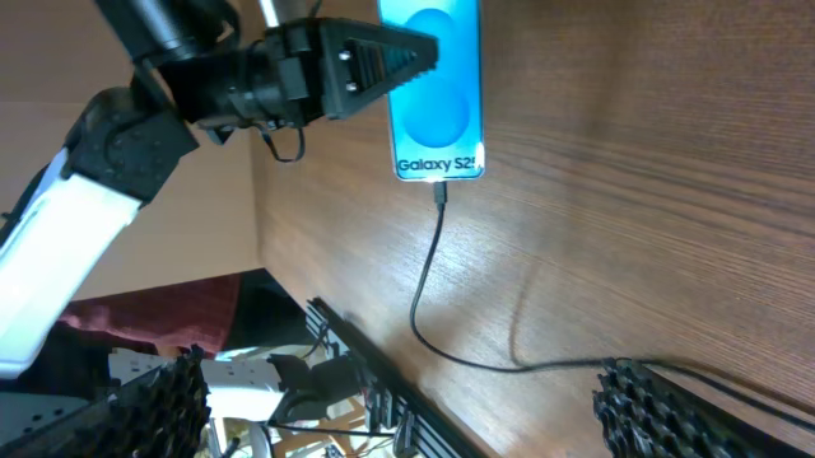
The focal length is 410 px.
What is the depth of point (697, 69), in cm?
24.1
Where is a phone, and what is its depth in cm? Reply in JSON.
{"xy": [434, 103], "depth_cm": 30.2}
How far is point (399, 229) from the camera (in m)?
0.52
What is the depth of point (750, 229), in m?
0.23
